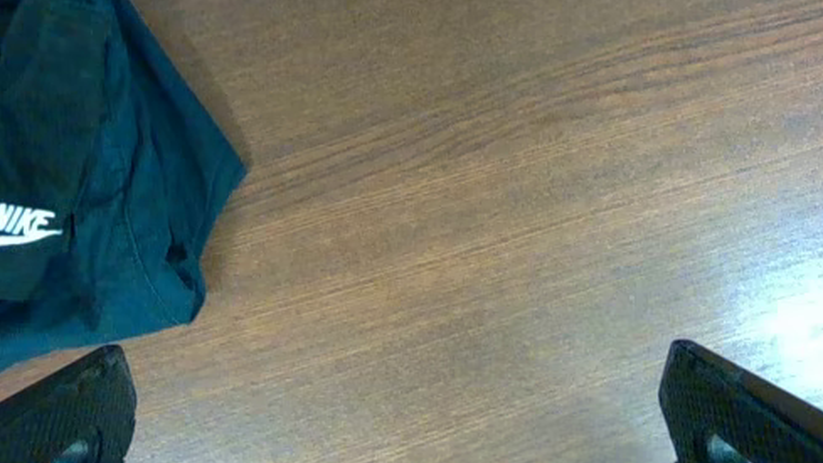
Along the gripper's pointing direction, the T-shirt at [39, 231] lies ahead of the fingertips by 18.0cm.
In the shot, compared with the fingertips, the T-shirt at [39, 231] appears higher.
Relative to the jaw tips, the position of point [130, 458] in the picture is lower.
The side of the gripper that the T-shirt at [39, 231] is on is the left.
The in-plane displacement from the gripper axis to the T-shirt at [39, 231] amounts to 19.6cm left and 8.2cm down.
